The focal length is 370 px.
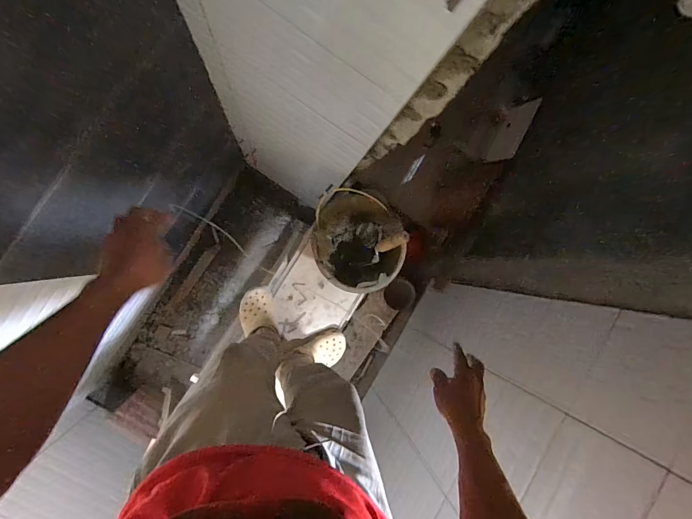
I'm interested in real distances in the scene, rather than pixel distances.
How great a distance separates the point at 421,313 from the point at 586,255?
1.178 m

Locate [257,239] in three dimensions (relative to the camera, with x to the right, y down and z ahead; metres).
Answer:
(-0.626, -0.143, 2.653)

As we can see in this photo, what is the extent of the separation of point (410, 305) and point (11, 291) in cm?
221.9

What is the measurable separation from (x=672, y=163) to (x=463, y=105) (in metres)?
1.818

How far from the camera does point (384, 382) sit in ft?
8.008

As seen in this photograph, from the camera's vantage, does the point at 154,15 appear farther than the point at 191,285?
No

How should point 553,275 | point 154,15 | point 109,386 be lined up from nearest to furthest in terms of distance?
point 154,15, point 553,275, point 109,386

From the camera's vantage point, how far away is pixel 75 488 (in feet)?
5.441

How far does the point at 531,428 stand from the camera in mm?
1067

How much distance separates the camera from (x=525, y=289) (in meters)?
1.701

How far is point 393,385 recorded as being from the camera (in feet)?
7.750

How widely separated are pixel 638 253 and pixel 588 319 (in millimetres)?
239

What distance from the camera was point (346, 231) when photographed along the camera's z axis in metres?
1.324

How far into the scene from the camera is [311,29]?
755mm

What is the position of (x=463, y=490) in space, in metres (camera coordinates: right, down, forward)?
(0.140, 0.274, 0.444)

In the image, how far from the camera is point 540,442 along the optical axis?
1.018 m

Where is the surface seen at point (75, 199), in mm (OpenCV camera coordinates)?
(-598, -133, 827)

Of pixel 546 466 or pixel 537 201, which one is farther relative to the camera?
pixel 537 201

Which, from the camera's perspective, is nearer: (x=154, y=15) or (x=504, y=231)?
(x=154, y=15)

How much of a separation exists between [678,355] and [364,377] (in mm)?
2159

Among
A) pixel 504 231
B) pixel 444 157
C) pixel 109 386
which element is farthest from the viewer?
pixel 444 157

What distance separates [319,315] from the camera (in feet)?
4.482

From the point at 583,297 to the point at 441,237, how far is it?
1320mm
